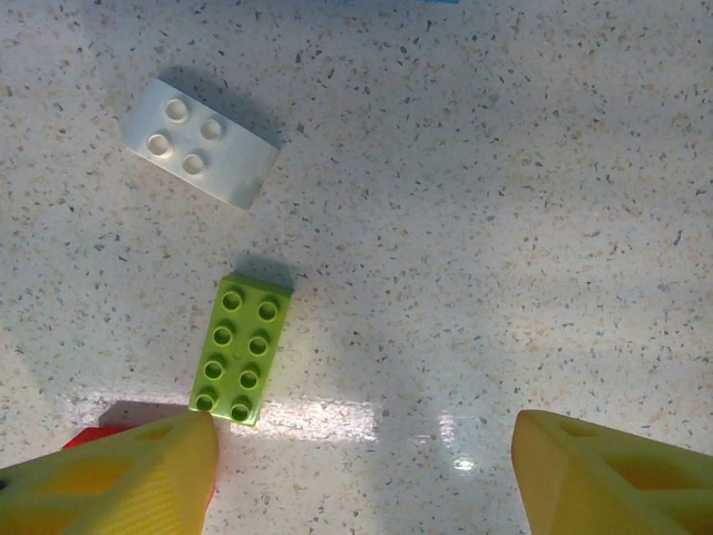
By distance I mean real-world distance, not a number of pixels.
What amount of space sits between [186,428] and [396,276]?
0.468 ft

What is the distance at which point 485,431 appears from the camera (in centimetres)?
22.3

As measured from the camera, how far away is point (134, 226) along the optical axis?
0.204 m

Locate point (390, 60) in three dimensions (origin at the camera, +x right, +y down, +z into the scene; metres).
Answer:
(0.015, -0.096, 0.198)

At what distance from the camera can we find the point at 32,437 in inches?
8.47

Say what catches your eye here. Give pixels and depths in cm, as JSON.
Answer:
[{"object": "green lego", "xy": [240, 347], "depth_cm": 19.3}]

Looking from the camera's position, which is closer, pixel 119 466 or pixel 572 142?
pixel 119 466

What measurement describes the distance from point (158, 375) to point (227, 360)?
0.152ft

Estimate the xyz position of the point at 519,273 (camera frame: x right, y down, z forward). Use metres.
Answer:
(0.079, 0.001, 0.213)

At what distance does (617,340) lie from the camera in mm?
219

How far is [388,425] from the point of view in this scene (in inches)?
8.68

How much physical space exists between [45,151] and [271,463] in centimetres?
18.4

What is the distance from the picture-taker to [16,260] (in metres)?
0.204

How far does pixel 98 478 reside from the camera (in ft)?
0.233

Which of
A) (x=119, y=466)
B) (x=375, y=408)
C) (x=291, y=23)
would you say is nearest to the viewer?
(x=119, y=466)

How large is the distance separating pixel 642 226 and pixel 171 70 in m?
0.235

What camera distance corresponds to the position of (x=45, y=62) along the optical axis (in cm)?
19.3

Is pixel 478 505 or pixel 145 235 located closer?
pixel 145 235
